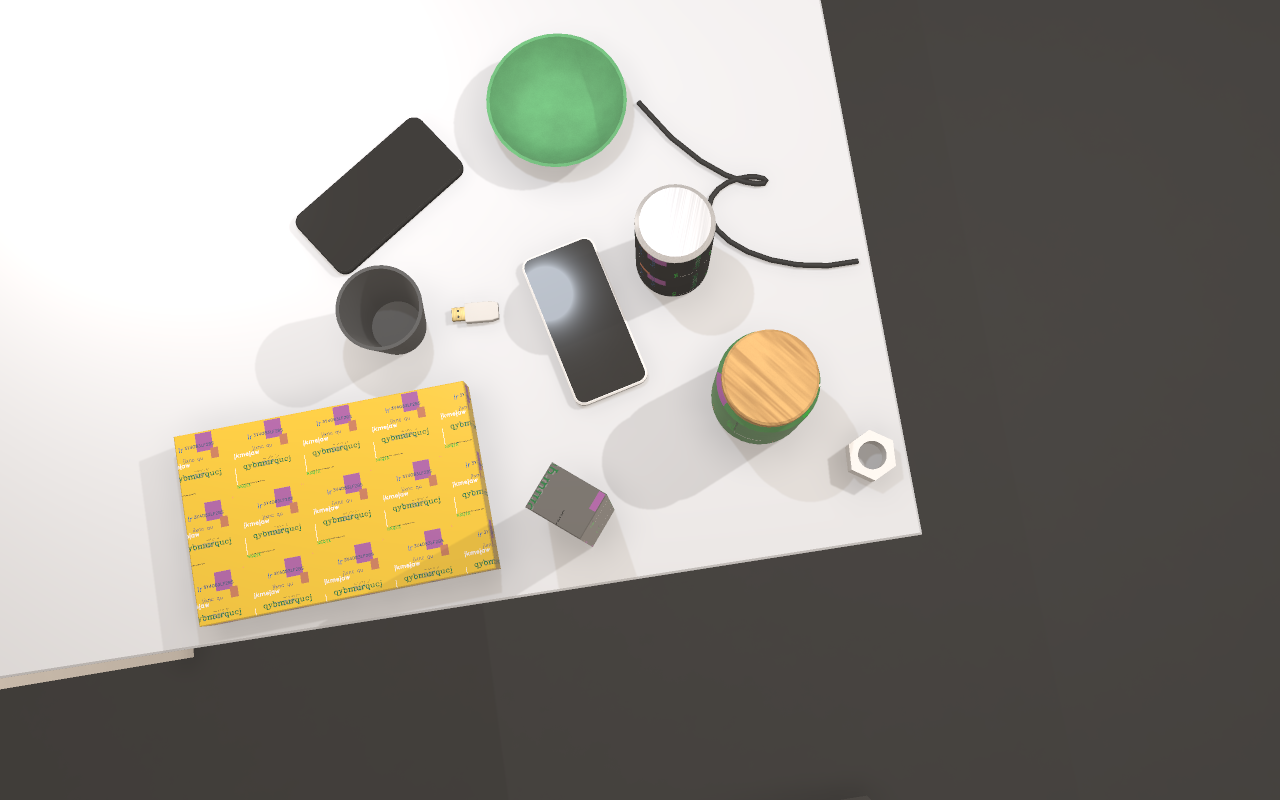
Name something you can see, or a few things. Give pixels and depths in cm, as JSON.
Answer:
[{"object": "phone", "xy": [584, 321], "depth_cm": 105.3}, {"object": "box", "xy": [335, 503], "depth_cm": 100.3}]

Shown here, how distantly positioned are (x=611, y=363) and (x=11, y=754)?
1173mm

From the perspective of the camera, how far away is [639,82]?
3.593ft

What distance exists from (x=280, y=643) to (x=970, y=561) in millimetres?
988

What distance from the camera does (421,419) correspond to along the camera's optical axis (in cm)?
101.4

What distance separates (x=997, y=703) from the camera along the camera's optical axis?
1649 mm

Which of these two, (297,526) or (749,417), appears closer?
(749,417)

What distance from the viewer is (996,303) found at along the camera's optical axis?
173.6 cm

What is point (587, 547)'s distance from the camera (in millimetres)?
1030

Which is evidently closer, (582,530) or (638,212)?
(582,530)

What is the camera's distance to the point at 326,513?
3.288 feet

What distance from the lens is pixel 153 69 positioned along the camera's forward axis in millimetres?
1101

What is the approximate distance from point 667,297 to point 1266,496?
1100mm

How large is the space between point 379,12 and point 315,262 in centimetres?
24.7

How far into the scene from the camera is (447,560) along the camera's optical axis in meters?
0.995

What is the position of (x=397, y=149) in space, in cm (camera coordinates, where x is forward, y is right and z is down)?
(107.9, -22.2, -22.9)

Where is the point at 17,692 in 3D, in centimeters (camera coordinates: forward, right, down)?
(166.3, -87.9, 41.3)

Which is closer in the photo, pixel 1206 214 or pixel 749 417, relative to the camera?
pixel 749 417
